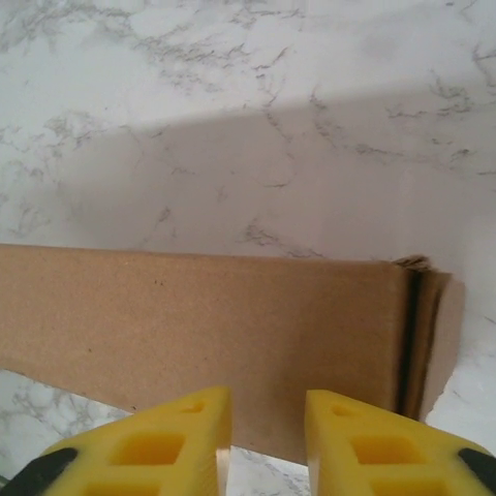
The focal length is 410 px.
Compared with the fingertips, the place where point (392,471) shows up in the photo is lower.
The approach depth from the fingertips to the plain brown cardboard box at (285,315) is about 2.3cm.
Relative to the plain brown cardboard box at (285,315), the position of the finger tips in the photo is lower.
